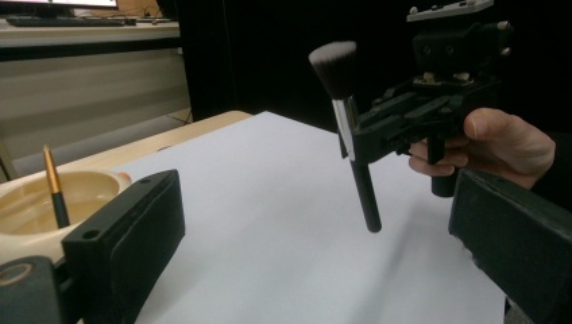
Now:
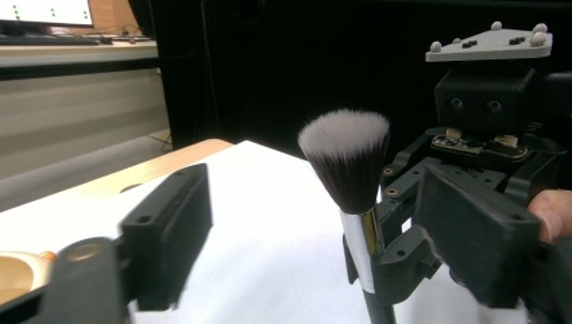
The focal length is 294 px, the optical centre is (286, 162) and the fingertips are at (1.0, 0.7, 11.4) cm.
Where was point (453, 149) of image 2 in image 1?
[426, 84]
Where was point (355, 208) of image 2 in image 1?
[340, 94]
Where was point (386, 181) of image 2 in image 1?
[375, 105]
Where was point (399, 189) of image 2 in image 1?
[382, 107]
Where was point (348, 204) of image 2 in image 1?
[336, 91]
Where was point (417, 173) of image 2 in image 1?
[397, 100]
